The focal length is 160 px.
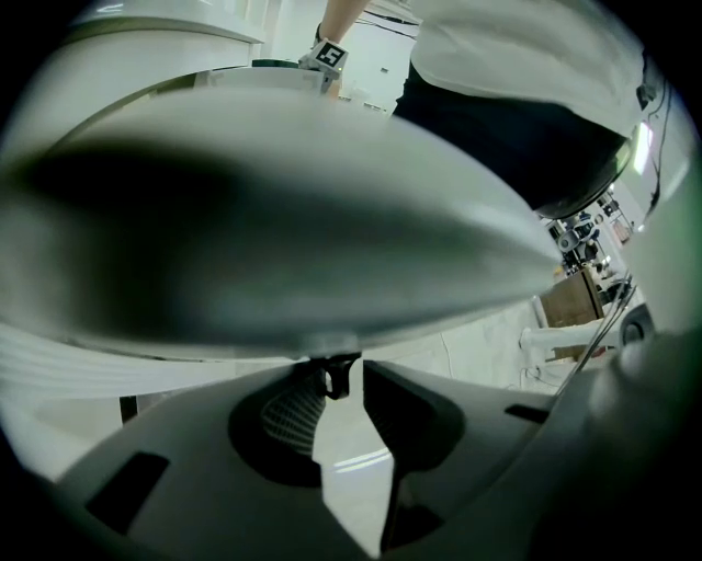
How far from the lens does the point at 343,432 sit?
19.41 inches

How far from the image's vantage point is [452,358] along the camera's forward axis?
2.551 feet

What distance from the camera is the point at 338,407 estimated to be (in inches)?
21.03

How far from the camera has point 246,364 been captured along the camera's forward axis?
50.7cm
